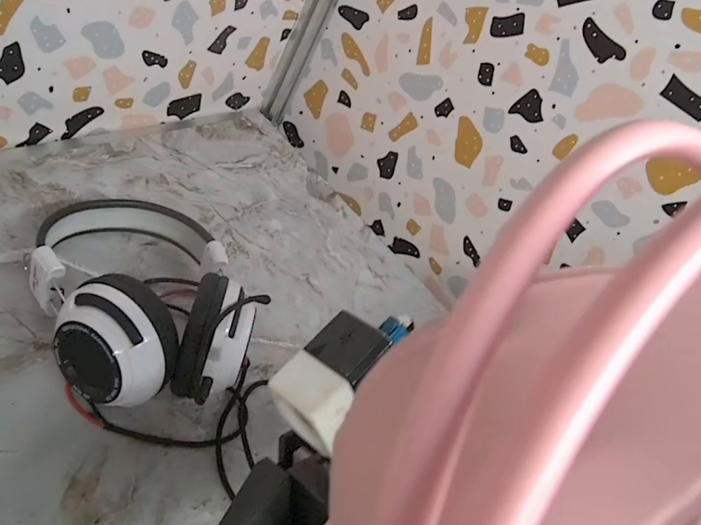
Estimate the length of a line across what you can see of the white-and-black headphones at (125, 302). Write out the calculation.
Real size ~ 18.9 cm
Edge pixels: (41, 305), (268, 297)
Apparent size = sqrt((268 - 41)**2 + (305 - 297)**2) = 227 px
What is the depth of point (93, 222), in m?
0.633
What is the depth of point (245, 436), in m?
0.555
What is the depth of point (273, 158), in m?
0.862
